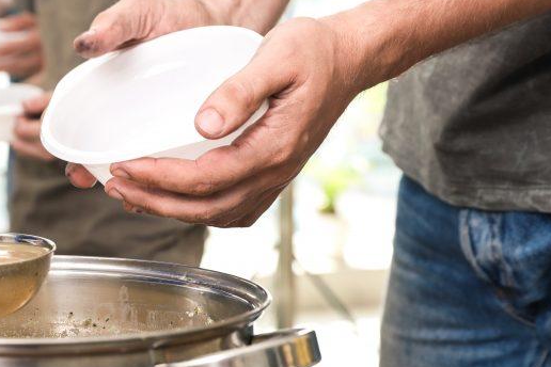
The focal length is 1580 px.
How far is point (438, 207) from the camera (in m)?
1.29
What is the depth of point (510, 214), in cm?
122.0
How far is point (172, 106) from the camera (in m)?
1.08
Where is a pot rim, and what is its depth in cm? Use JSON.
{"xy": [33, 345], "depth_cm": 76.1}
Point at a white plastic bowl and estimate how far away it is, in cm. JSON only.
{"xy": [144, 98], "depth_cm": 108.9}
